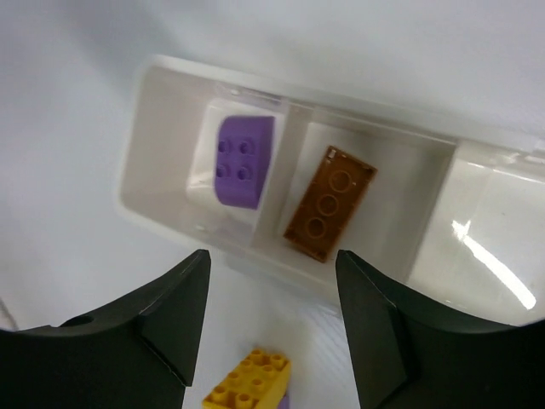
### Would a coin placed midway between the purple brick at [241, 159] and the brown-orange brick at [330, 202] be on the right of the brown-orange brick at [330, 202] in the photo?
No

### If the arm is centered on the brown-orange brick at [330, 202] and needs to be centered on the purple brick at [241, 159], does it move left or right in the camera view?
Left

